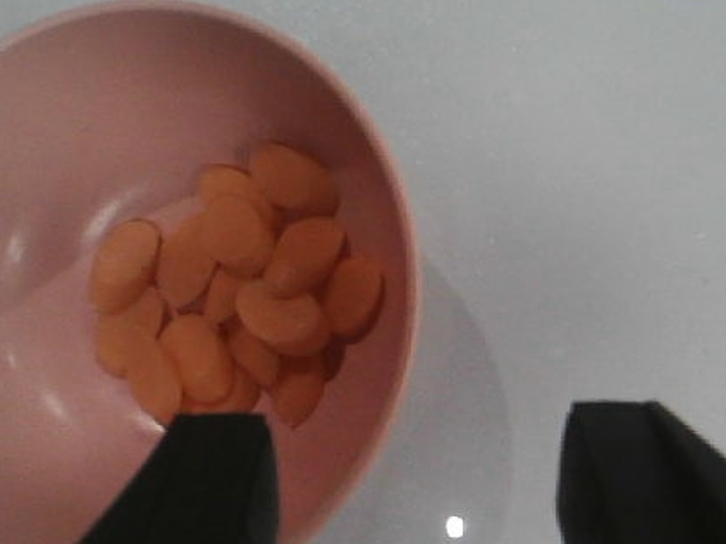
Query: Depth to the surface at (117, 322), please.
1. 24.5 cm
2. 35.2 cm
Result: 1. 24.5 cm
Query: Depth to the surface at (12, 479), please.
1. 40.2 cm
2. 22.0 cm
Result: 2. 22.0 cm
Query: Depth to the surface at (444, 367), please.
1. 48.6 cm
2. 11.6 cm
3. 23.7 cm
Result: 3. 23.7 cm
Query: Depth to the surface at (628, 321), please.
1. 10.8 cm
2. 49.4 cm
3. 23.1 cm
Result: 3. 23.1 cm
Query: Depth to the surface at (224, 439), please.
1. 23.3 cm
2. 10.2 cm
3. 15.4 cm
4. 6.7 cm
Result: 2. 10.2 cm
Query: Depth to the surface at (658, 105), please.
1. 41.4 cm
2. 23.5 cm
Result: 2. 23.5 cm
